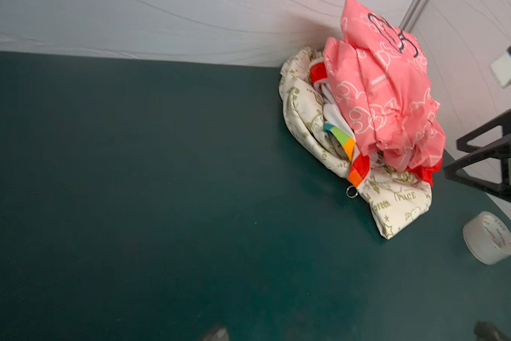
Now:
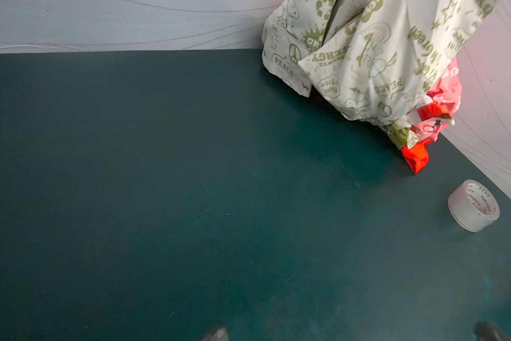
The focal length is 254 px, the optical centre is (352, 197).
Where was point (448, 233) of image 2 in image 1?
[463, 263]
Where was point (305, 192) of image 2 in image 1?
[327, 209]
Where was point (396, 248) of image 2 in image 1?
[411, 273]
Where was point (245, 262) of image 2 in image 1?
[269, 272]
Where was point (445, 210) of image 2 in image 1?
[460, 240]
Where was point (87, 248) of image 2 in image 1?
[127, 244]
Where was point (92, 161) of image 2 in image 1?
[138, 162]
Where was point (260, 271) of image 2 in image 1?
[282, 283]
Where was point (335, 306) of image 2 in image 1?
[352, 325]
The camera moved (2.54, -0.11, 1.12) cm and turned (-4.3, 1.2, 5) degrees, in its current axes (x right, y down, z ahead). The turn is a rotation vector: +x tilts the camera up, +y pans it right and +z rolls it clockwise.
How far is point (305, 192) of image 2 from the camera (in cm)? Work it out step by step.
Match in image 1: (327, 209)
Lens distortion: small
With the camera's turn undone = (327, 209) rotated by (4.3, -1.2, -5) degrees = (322, 192)
Parallax in x = 322 - 305 = 17 px
Pixels from centre = 322 - 352 = -30 px
Depth = (focal length * move right - pixels from centre * move ahead) / parallax = (254 * 2.54 - (-30) * 1.12) / 17 = (645.16 - (-33.6)) / 17 = 678.76 / 17 = 39.9 cm
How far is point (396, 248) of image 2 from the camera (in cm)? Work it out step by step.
Match in image 1: (411, 273)
Lens distortion: small, but non-square pixels can throw off triangulation
Depth ≈ 41.0 cm
